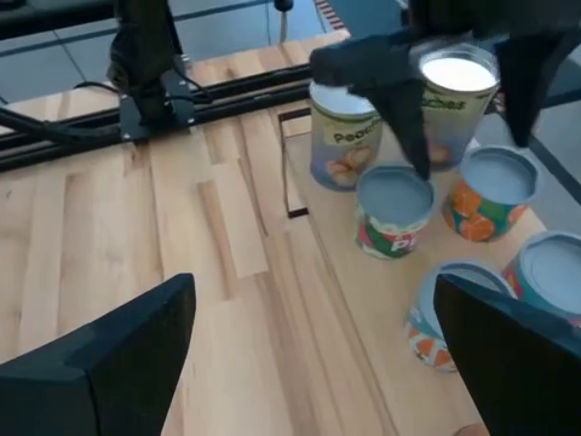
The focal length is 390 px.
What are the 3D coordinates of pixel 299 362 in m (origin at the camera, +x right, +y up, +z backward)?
(0.010, -0.164, -0.443)

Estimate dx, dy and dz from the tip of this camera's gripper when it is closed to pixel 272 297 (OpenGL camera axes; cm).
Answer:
(-3.1, -8.0, -38.1)

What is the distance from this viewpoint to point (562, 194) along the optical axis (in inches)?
63.30

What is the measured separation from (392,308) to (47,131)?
0.587 meters

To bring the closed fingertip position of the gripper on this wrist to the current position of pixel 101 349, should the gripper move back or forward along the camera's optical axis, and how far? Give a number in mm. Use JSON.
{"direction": "back", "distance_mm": 46}

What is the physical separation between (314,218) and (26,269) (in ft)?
1.381

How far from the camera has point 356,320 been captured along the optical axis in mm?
316

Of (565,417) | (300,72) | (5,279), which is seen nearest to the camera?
(565,417)

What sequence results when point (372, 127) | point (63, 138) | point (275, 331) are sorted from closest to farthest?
point (372, 127)
point (275, 331)
point (63, 138)

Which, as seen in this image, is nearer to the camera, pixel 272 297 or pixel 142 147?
pixel 272 297

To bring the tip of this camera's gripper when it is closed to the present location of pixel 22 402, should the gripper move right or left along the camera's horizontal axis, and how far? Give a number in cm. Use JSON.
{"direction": "left", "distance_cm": 4.0}

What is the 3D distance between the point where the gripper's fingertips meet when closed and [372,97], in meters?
0.150

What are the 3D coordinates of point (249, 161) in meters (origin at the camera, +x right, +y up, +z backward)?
(-0.064, 0.089, -0.623)

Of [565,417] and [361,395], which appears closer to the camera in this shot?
[565,417]

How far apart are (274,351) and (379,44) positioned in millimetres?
351

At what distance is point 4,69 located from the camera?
6.719ft

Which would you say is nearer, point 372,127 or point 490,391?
point 490,391

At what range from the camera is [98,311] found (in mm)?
489

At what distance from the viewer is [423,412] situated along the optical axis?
0.275 m

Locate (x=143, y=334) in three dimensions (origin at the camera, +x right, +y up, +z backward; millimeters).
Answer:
(-28, -22, -74)

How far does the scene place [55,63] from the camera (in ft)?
6.756

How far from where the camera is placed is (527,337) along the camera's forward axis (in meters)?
0.073

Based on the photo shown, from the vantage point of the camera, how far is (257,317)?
1.559ft

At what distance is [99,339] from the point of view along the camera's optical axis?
0.219 feet

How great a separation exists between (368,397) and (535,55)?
1.142ft

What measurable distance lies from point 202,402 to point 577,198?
68.67 inches

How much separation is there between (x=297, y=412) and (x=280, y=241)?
21.3 centimetres
